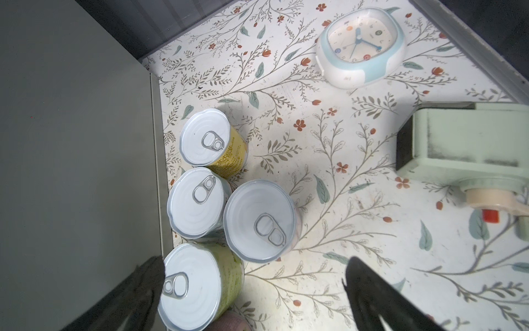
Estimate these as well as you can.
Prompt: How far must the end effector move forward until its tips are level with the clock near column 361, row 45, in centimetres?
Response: Roughly 21.6 centimetres

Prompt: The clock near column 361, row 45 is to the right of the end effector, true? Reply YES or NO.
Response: YES

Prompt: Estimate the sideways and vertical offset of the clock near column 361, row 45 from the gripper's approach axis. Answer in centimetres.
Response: Right by 14.2 centimetres, up by 10.5 centimetres

